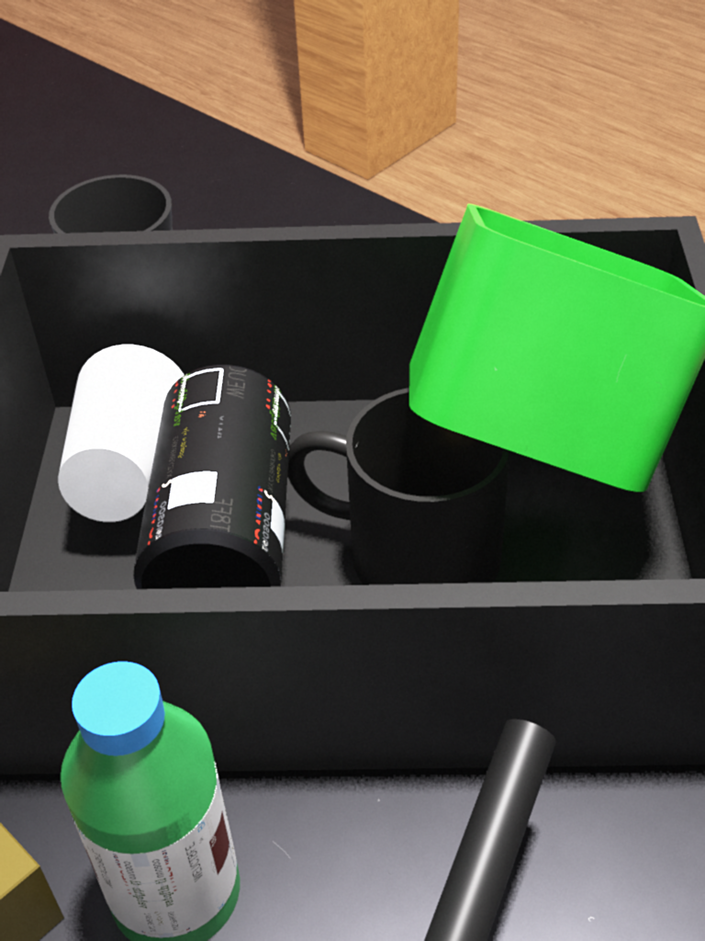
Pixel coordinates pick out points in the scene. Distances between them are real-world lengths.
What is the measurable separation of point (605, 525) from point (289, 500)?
0.173 m

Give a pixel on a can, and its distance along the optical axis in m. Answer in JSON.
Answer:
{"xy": [217, 484], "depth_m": 0.548}

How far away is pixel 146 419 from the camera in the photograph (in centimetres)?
64.1

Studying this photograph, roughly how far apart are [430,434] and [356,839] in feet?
0.688

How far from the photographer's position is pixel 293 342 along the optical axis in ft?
2.310

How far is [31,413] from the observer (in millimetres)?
692

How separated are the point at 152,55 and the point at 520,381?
2357mm

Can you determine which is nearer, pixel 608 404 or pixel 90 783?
pixel 90 783

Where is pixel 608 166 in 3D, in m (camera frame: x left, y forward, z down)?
(-0.478, 2.289, -0.567)

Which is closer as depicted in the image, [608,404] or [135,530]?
[608,404]

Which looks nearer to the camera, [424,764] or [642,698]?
[642,698]

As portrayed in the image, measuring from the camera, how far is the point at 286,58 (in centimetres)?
262.9

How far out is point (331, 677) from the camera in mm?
513

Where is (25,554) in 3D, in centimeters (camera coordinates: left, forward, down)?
(17.7, 66.1, 4.5)

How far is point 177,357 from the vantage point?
2.338ft

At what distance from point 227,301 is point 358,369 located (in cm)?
8.9

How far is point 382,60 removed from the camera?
214.9 cm

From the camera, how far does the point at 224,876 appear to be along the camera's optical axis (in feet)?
1.629

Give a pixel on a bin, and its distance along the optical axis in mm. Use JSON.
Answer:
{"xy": [557, 350], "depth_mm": 521}
